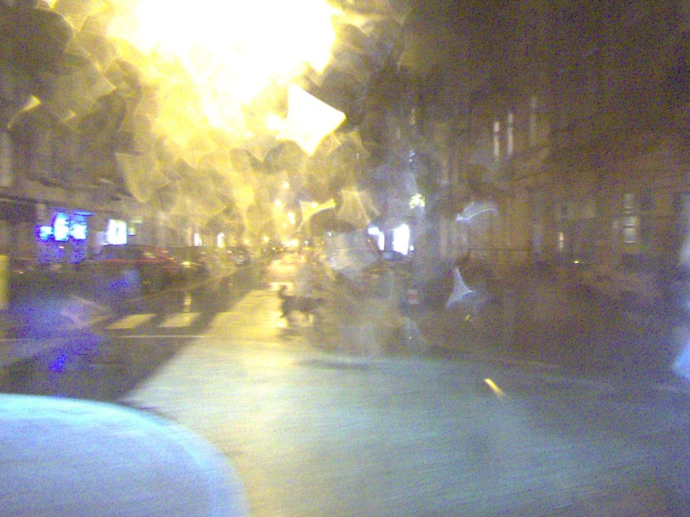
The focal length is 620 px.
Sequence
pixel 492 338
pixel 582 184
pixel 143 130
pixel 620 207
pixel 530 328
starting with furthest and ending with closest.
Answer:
1. pixel 143 130
2. pixel 582 184
3. pixel 620 207
4. pixel 530 328
5. pixel 492 338

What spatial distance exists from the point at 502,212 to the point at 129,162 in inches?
1081

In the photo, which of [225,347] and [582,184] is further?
[582,184]

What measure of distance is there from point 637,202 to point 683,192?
4.09 m

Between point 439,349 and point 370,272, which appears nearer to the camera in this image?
point 439,349

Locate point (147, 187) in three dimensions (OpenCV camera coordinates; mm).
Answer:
(-14599, -5135, 47937)

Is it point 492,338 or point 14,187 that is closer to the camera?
point 492,338

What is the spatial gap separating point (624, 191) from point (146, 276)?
15641 mm

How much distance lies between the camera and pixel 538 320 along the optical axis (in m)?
11.8

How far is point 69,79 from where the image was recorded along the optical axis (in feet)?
54.0

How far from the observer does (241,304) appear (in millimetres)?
15780

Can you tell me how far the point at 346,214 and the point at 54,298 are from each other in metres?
30.0

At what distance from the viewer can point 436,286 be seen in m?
16.9

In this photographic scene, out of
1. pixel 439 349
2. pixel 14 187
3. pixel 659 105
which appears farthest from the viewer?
pixel 14 187

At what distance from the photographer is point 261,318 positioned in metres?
12.9

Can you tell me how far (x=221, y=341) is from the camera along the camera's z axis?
31.6 feet

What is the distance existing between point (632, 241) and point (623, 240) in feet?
0.82

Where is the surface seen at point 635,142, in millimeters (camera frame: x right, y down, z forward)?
(7647, -2916, 15422)

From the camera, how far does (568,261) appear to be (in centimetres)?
1980

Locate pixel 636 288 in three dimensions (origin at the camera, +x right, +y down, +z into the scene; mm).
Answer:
(7497, 752, 15150)

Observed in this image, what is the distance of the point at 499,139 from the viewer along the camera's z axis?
26679 mm

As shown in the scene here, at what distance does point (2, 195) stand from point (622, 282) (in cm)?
2152

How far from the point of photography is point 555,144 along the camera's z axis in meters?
20.6
